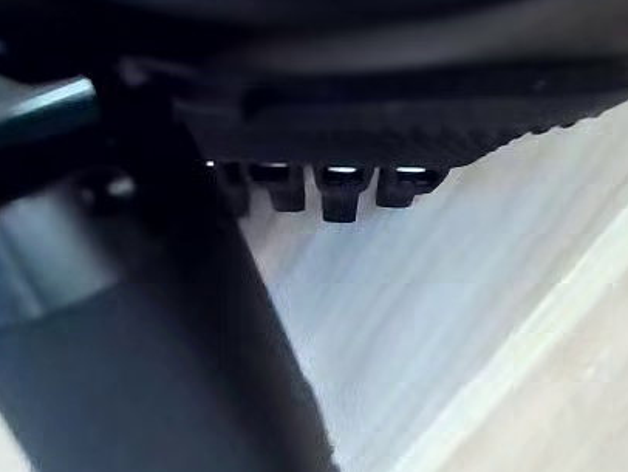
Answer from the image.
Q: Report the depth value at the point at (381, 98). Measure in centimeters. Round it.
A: 6 cm
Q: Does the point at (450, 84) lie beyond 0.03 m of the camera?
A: Yes
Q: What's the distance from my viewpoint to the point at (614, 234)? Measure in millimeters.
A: 125 mm
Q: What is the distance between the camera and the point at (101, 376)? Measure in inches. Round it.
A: 2 in
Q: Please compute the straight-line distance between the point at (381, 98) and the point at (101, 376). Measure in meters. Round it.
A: 0.05 m
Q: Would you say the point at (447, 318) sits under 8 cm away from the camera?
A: No
